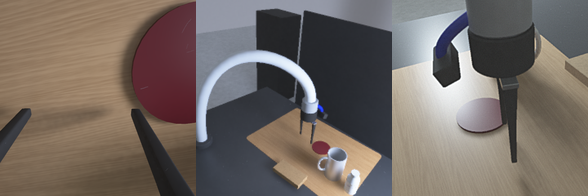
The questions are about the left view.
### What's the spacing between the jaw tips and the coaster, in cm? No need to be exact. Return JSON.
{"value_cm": 8}

